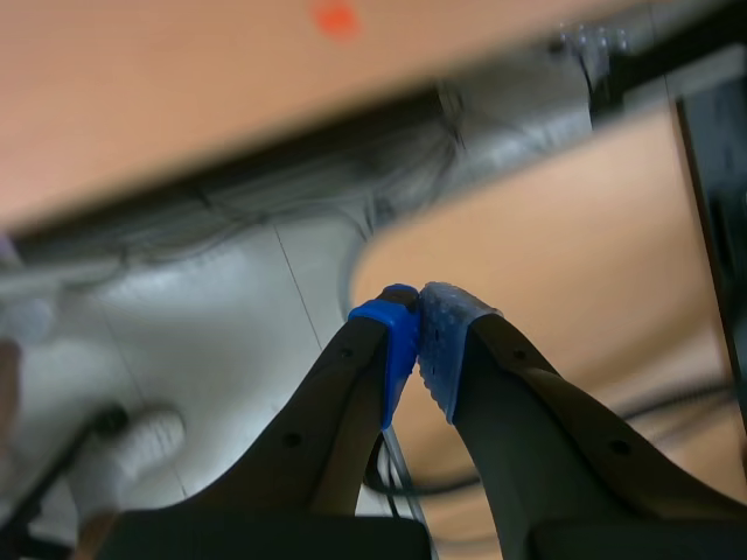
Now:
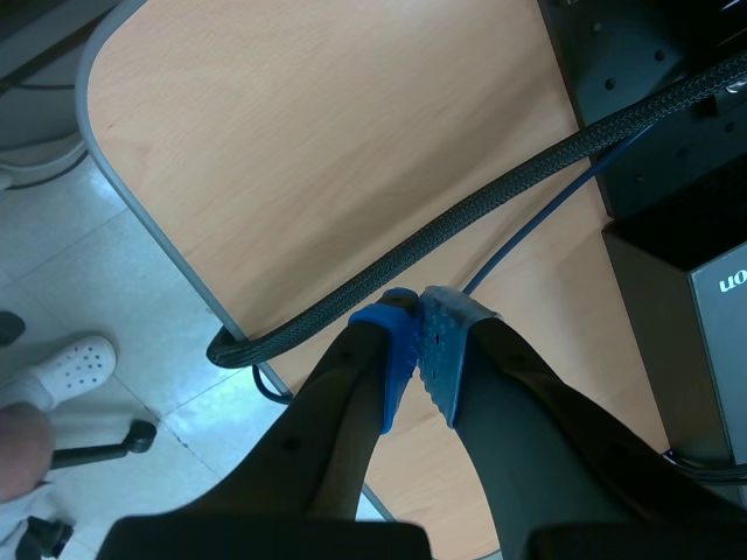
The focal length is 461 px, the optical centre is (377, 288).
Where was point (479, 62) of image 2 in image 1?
[658, 306]
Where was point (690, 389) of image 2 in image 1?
out of view
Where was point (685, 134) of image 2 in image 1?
out of view
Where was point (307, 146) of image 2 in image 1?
hidden
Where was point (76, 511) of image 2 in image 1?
out of view
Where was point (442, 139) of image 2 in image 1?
[617, 357]
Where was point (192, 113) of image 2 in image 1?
hidden
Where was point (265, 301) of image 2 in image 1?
[438, 454]
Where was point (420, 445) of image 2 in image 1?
out of view
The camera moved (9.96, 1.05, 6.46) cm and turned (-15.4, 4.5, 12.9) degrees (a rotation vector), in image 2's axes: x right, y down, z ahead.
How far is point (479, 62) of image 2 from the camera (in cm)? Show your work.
In image 1: (658, 306)
Lens distortion: small
With the camera's turn undone = (658, 306) rotated by (15.4, -4.5, -12.9) degrees = (605, 123)
Parallax in x = 605 - 479 = 126 px
Pixels from centre = 605 - 377 = 228 px
Depth = (focal length * move right - pixels from centre * move ahead) / parallax = (461 * 9.96 - 228 * 6.46) / 126 = (4591.56 - 1472.88) / 126 = 3118.68 / 126 = 24.8 cm
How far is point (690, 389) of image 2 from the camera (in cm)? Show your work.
In image 1: out of view, so can't triangulate
Depth ≈ 28.5 cm
